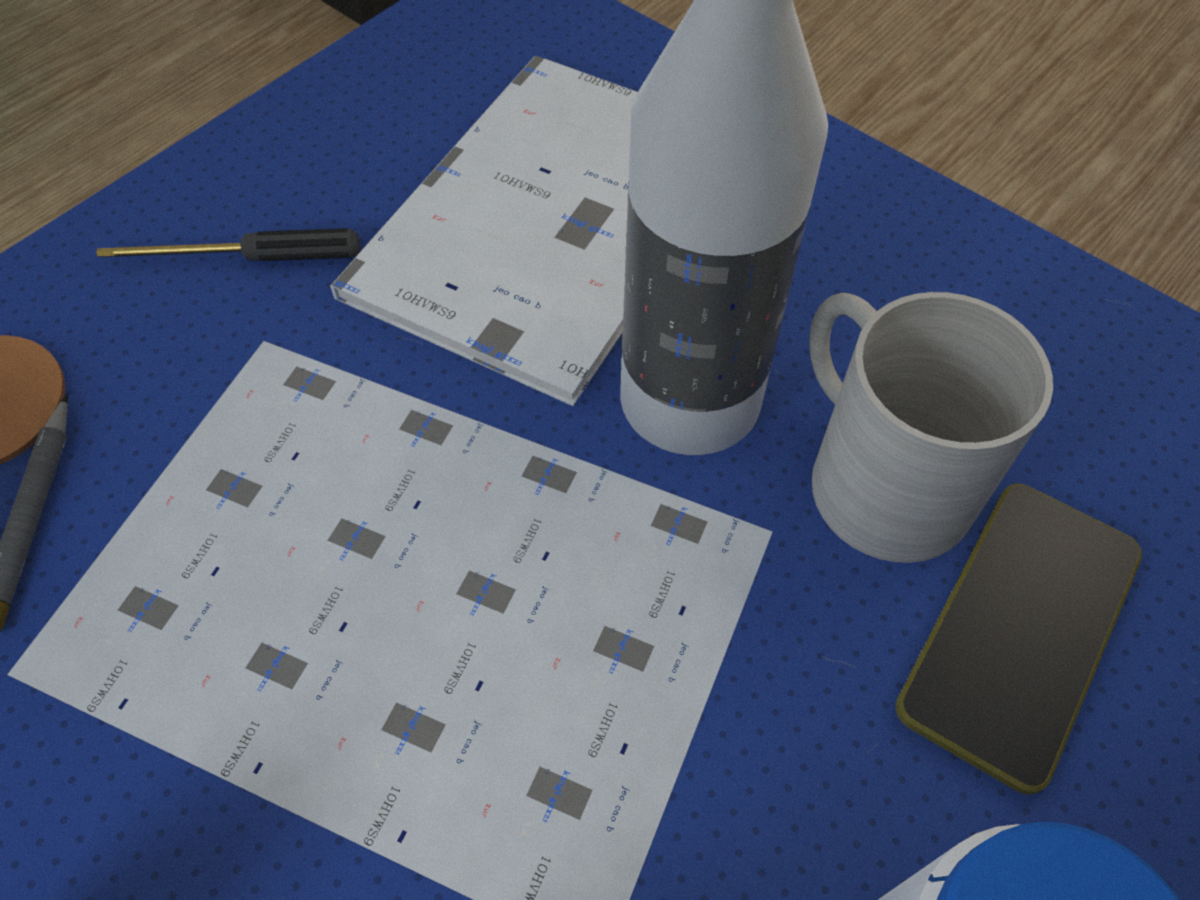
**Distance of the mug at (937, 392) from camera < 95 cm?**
yep

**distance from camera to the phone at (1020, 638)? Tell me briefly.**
The camera is 47.6 cm from the phone at (1020, 638).

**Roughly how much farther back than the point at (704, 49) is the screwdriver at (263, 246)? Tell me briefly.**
by 23.6 cm

